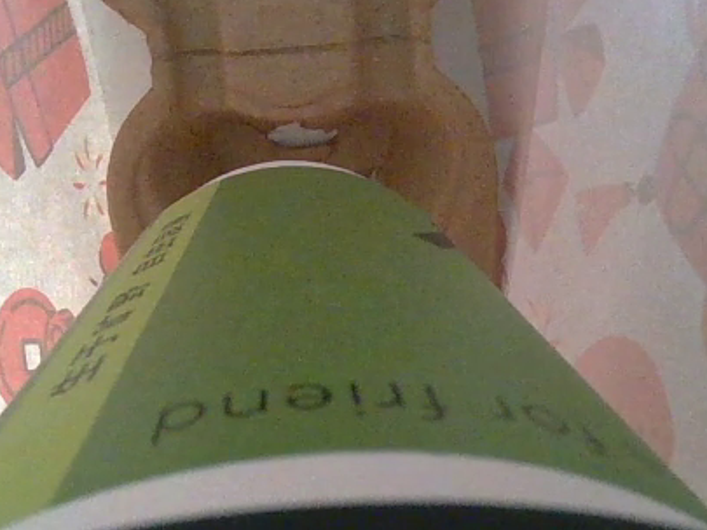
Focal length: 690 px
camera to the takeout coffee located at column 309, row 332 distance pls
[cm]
The depth is 6.3cm.
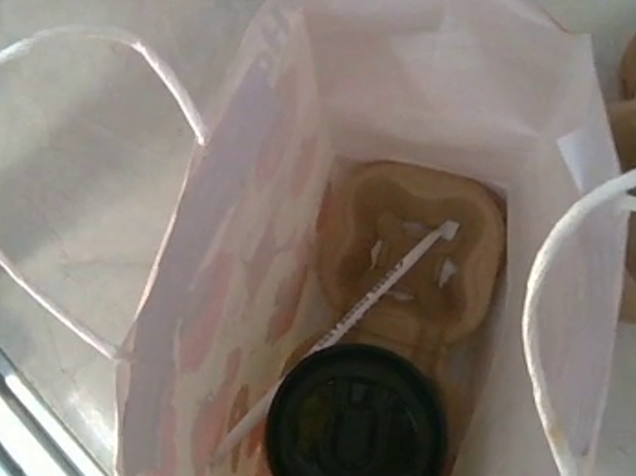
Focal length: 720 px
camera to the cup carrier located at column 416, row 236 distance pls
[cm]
The depth is 48.5cm.
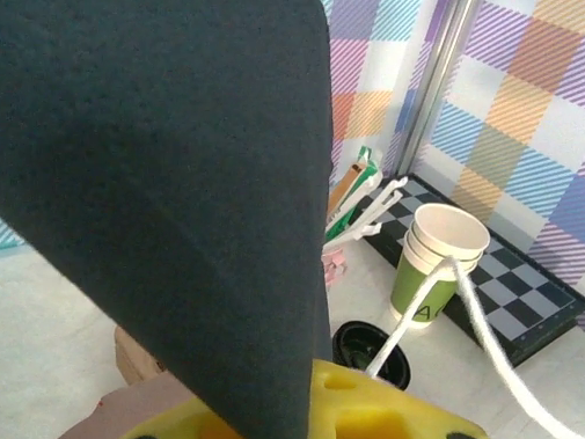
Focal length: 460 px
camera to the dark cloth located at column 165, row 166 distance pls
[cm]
The depth is 4.8cm.
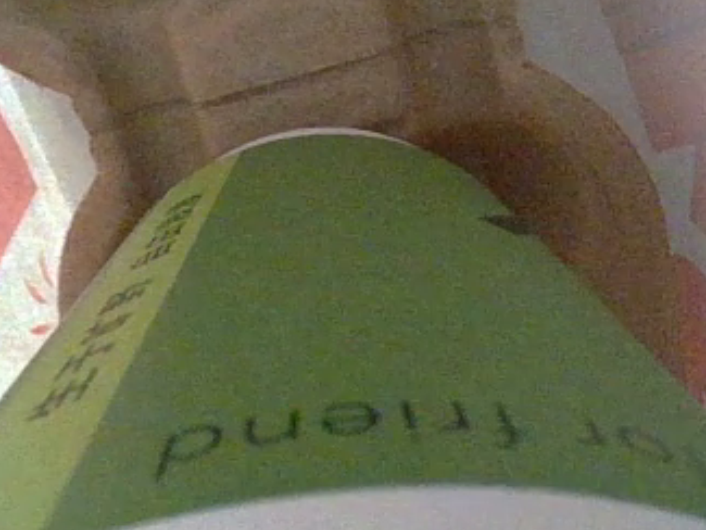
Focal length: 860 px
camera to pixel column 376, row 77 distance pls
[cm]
The depth is 15.0cm.
